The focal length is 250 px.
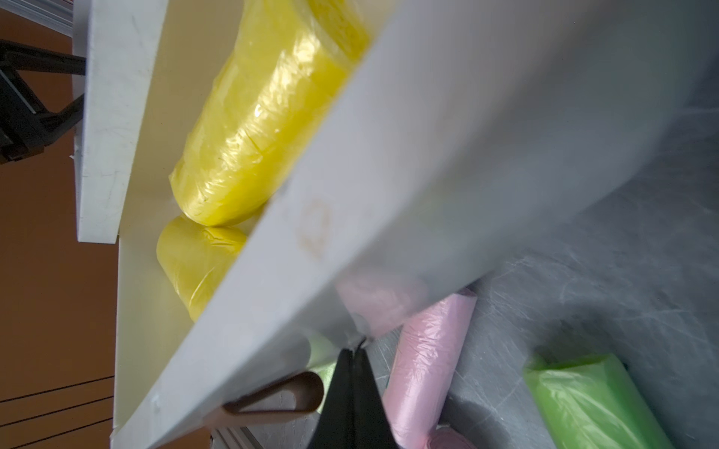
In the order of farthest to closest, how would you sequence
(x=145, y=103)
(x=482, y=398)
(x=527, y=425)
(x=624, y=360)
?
(x=482, y=398) > (x=527, y=425) > (x=624, y=360) > (x=145, y=103)

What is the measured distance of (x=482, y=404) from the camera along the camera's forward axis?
20.7cm

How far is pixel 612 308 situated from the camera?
0.161 metres

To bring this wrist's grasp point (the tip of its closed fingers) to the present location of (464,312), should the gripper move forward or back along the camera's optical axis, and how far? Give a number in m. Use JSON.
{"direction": "forward", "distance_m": 0.103}

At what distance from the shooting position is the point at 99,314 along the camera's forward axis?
48.2 centimetres

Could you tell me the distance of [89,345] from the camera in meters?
0.472

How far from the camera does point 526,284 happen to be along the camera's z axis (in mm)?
195

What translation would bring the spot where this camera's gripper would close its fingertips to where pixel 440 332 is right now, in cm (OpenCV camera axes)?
(7.0, 3.3, 10.4)

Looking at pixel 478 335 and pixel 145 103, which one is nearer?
pixel 145 103

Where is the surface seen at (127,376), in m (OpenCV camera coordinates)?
(-0.149, 0.097, 0.167)

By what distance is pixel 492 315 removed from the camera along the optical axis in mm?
209

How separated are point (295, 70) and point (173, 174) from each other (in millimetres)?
105

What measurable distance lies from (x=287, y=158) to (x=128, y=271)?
0.539ft

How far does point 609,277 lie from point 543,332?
0.054 meters

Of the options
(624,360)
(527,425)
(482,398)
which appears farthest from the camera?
(482,398)

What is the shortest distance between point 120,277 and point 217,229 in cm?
9.5

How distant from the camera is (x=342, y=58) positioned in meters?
0.080

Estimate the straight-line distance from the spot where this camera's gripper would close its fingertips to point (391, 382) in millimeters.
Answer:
156

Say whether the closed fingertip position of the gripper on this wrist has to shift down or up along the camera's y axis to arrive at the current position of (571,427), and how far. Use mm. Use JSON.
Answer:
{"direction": "down", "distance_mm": 56}

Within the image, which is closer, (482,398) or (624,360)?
(624,360)

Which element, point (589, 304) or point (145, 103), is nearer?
point (145, 103)

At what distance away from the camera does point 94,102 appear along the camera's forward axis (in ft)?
0.385

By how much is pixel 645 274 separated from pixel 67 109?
420mm

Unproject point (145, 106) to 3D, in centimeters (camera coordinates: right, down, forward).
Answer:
(-10.6, -5.4, 12.9)

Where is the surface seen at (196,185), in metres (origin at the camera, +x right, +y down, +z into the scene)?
(-0.081, -0.017, 0.131)

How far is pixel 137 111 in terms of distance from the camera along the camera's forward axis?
12.9 centimetres

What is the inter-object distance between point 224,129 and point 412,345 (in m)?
0.199
